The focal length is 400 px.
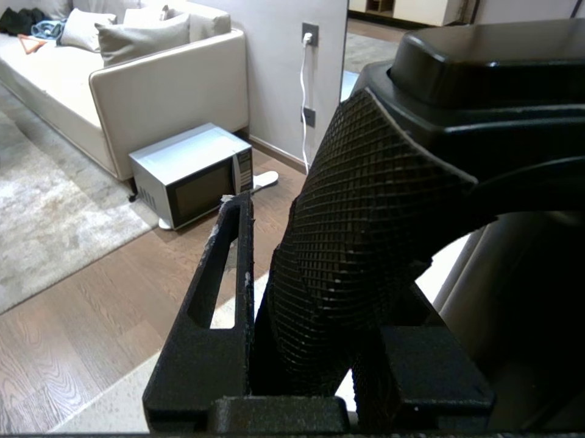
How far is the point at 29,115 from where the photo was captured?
2.78 meters

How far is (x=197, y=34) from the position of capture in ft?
6.47

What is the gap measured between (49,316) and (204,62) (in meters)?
1.34

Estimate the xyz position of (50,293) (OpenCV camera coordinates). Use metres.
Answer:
(-1.011, 0.312, 1.556)

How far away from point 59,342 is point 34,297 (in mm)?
289

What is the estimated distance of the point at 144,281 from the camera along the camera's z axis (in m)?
1.63

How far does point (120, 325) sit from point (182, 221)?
562mm

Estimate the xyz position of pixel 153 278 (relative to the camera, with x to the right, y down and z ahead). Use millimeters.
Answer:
(-595, 254, 1639)

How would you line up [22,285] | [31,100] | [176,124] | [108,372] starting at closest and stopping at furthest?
[108,372]
[22,285]
[176,124]
[31,100]

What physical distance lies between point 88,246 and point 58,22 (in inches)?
79.92

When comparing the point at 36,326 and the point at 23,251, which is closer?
the point at 36,326

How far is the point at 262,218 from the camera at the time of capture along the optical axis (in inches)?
74.89

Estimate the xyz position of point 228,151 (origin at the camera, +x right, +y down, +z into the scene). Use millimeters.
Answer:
(-306, -320, 1856)

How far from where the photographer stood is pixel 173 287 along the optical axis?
1607 mm

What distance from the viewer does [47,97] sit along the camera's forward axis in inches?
84.64

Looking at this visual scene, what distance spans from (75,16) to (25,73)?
0.62 m

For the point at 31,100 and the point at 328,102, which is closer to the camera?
the point at 328,102

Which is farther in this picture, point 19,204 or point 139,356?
point 19,204

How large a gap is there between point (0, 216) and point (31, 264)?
0.46m

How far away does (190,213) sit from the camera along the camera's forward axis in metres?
1.83

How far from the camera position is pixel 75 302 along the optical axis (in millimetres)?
1530

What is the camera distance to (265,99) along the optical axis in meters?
2.14

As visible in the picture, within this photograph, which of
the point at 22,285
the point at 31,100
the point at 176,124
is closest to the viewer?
the point at 22,285
